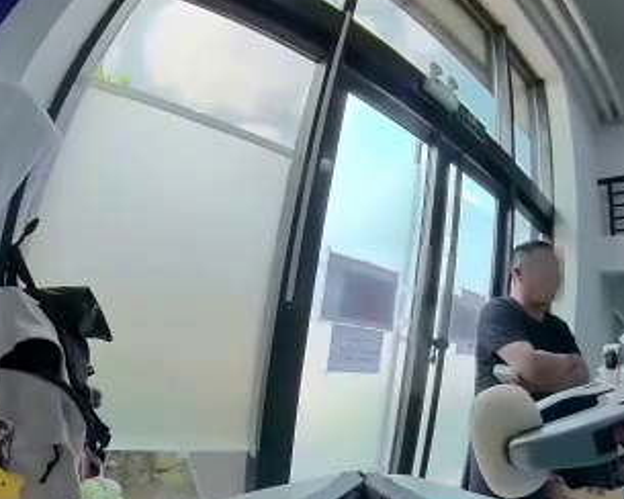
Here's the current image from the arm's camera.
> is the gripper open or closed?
can't tell from this view
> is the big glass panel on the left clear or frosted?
most of it looks frosted, with a clear strip along the top.
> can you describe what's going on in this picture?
a man in a dark t-shirt stands with his arms crossed near tall, dark-framed windows and glass doors. there's a pile of black and pale items at the left edge, and some grey and white equipment with a rounded cream end at the lower right. bright sky shows through the upper glass.
> What is the distance between the camera and point 492,189? Answer in m. Round it. Format: JSON
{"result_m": 2.1}
> Give me the direct distance from the point at 502,434 to point 565,219. Answer in m. Round it. Format: JSON
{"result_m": 3.3}
> depth from camera for point 318,50
Answer in m. Round it. Format: JSON
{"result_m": 1.5}
